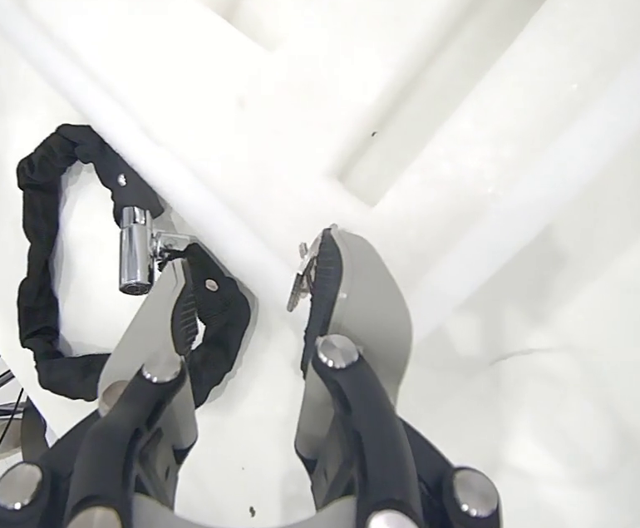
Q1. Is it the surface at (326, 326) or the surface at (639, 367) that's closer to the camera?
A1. surface at (326, 326)

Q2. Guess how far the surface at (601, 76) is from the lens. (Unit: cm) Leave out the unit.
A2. 12.4

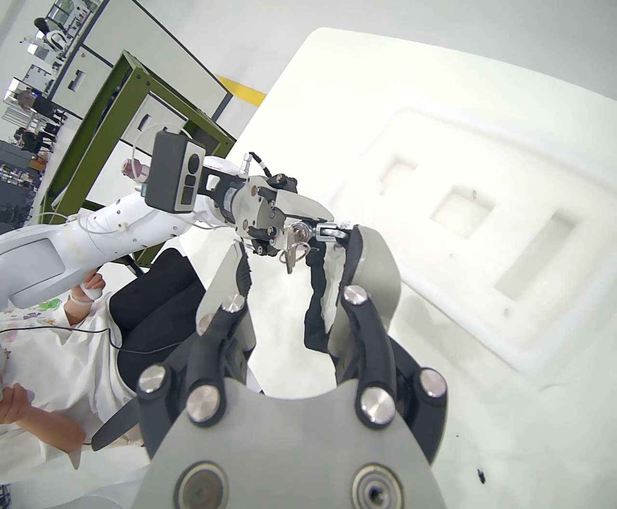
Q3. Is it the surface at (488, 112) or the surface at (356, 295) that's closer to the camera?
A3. surface at (356, 295)

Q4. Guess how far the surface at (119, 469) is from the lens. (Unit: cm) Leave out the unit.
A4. 147.5

